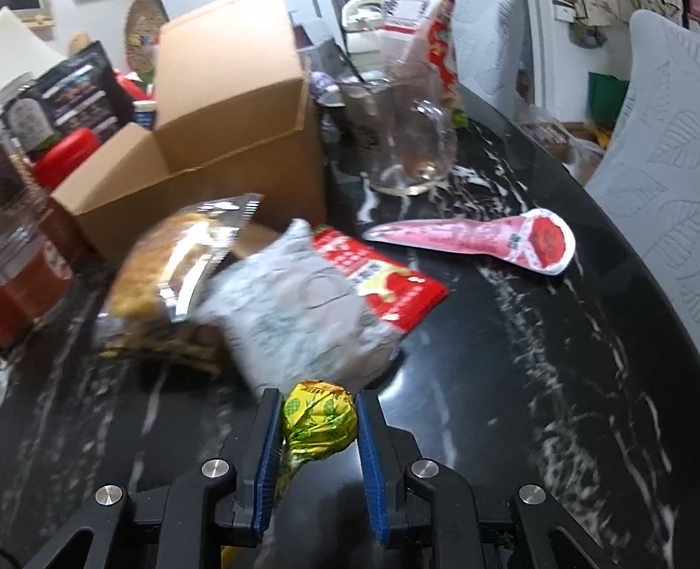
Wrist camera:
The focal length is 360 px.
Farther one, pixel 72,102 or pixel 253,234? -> Pixel 72,102
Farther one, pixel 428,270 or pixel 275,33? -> Pixel 275,33
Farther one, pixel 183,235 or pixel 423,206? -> Pixel 423,206
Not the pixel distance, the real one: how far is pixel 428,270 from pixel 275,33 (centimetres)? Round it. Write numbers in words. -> Forty-three centimetres
